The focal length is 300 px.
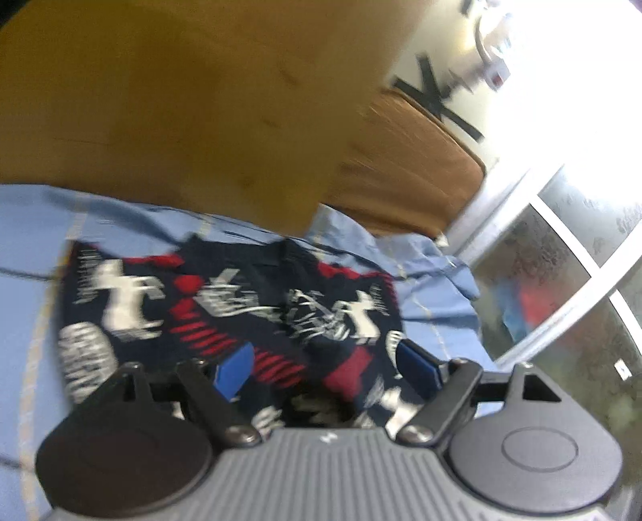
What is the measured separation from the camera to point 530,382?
7.8cm

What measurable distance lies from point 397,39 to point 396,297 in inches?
11.82

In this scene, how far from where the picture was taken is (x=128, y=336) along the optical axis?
17.0 centimetres

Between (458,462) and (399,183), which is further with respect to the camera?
(399,183)

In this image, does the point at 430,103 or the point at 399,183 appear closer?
the point at 430,103

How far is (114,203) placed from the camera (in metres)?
0.242

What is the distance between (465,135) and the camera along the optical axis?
0.398 m

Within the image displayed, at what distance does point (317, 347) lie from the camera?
0.753ft

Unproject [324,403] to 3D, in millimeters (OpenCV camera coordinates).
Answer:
(-2, 95, 203)

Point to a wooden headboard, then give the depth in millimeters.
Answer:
(192, 103), 234 millimeters

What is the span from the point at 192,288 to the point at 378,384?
18.0 cm

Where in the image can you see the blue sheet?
[28,248]

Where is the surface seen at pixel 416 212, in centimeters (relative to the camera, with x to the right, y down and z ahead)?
(14.3, -9.8, 46.5)

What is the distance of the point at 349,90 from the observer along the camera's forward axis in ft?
0.924

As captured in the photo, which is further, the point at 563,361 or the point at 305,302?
the point at 563,361

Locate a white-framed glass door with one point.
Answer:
(569,257)

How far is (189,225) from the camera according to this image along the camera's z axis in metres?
0.295

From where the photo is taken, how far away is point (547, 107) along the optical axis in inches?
15.20

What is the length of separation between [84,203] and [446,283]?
50.6 cm

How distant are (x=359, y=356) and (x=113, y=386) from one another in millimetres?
209

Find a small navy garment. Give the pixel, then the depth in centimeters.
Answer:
(224, 305), 21.7 centimeters
